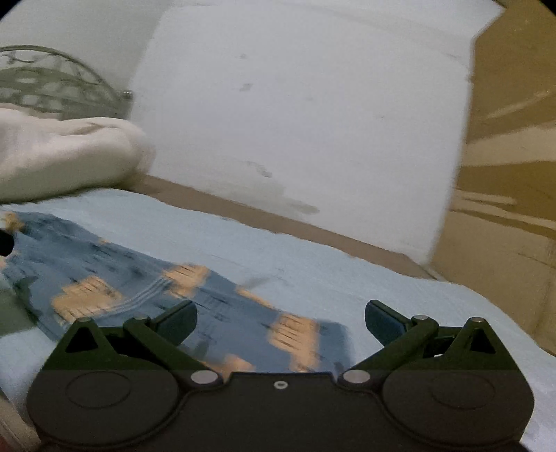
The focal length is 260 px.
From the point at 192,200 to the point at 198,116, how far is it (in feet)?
2.301

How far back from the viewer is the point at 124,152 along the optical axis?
748 millimetres

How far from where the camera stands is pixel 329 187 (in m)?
1.436

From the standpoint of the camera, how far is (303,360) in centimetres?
20.6

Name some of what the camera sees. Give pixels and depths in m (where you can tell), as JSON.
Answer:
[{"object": "duvet", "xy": [62, 153]}, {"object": "sheet", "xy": [348, 264], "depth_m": 0.554}, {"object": "headboard", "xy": [52, 79]}, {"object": "pants", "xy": [139, 274], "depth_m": 0.257}, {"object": "wall", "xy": [306, 104], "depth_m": 1.369}]

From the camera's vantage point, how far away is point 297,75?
1.341 metres

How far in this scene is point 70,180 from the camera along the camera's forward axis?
1.630ft

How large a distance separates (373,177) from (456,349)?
4.782 ft

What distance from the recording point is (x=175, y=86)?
4.799 feet

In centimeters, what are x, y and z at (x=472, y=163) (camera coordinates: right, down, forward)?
(104.2, -40.9, 108.3)

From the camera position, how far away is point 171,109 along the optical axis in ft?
4.911

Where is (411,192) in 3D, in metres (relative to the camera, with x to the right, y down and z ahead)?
(0.761, -0.274, 1.356)

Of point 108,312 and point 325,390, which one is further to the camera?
point 108,312

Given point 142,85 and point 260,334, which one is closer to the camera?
point 260,334

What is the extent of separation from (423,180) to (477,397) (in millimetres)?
1562

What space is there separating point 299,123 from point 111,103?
1.354m

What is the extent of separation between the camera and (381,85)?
127.1 cm

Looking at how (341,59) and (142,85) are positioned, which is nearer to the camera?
(341,59)
